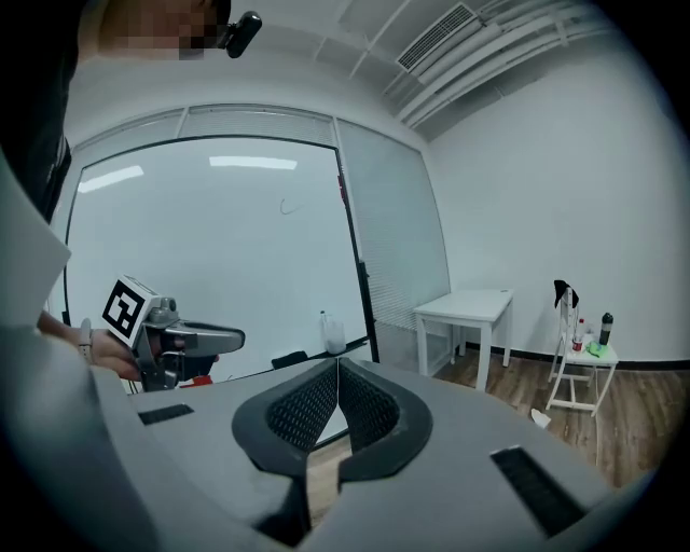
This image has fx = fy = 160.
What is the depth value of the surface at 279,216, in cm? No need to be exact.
Approx. 54 centimeters
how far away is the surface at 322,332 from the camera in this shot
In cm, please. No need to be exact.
Approx. 59 centimeters
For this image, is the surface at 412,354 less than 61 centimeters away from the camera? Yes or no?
No
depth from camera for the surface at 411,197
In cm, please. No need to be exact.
Approx. 135 centimeters
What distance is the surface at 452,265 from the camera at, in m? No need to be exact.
Approx. 1.65 meters
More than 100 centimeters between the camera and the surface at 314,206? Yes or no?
No
